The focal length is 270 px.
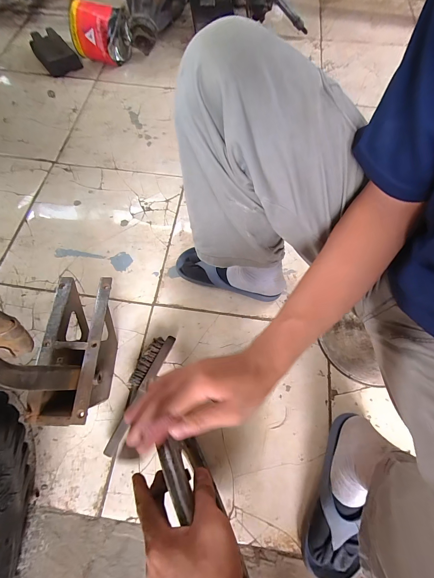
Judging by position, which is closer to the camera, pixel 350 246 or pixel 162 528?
pixel 162 528

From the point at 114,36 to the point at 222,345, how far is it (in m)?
1.028

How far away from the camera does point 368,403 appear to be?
0.552m

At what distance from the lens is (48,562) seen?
45.5 cm

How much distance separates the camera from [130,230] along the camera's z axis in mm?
712

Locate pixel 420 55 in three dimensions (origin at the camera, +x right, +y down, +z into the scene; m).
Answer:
(0.152, -0.175, 0.201)

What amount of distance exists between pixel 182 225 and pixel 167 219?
0.157 feet

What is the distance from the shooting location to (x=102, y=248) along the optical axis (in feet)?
2.246

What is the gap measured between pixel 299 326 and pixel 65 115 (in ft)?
3.272

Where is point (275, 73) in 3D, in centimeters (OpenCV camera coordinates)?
(5.3, -19.7, 24.5)

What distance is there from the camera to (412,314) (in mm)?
307

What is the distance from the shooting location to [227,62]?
8.93 inches

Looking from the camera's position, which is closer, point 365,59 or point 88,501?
point 88,501

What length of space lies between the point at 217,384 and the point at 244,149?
23.6 cm

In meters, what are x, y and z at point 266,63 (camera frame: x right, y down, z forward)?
(0.044, -0.201, 0.240)

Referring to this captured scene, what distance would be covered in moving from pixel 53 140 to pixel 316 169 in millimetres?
850

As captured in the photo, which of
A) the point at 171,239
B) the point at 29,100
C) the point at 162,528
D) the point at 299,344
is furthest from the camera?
the point at 29,100

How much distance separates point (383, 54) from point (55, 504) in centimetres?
168.5

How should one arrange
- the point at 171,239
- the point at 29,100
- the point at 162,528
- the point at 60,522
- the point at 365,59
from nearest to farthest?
the point at 162,528
the point at 60,522
the point at 171,239
the point at 29,100
the point at 365,59

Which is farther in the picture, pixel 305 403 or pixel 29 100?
pixel 29 100

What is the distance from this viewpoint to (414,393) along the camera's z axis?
11.93 inches

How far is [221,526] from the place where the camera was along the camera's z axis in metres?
0.211

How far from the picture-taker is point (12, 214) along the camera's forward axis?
71.0 cm
